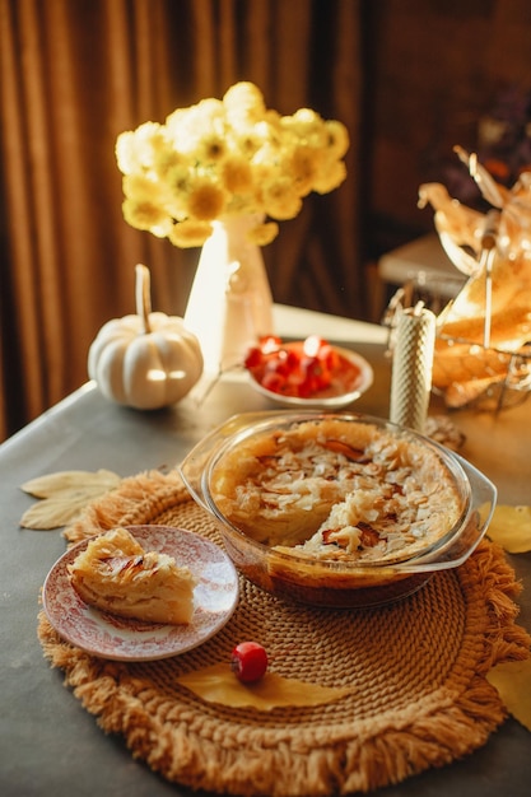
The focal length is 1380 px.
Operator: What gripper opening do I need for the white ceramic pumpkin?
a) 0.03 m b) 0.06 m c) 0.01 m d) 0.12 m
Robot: d
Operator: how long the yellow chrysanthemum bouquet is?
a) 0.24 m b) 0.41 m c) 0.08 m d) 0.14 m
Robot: a
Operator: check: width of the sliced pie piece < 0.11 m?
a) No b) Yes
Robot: b
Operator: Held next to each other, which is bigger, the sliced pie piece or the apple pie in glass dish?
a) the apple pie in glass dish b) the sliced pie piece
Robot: a
